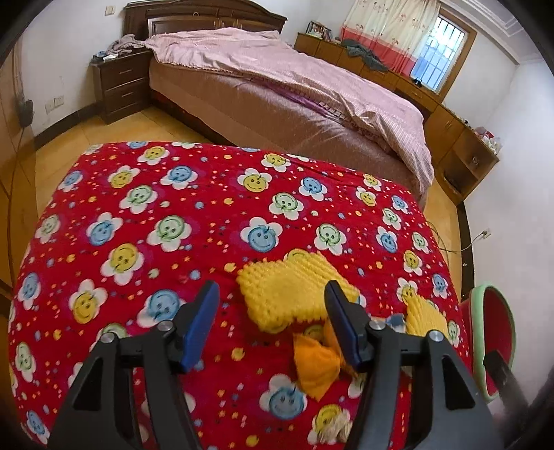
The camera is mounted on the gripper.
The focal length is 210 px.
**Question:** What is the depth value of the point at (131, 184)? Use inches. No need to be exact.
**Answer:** around 8 in

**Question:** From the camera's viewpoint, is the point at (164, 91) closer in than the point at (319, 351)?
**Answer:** no

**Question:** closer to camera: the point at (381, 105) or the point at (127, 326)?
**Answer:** the point at (127, 326)

